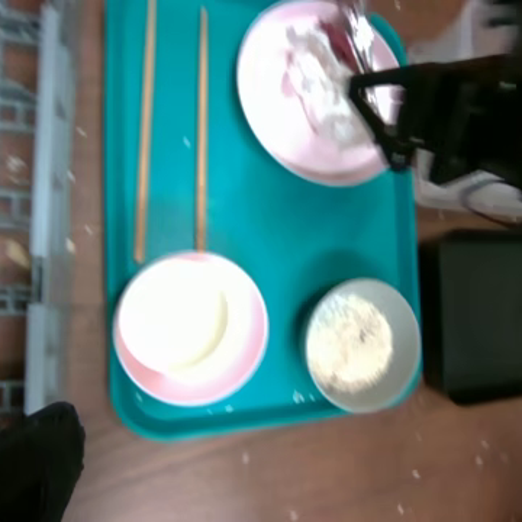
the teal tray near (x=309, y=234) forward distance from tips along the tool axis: 36.2 centimeters.
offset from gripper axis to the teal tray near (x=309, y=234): Right by 0.1 centimeters, then down by 10.9 centimeters.
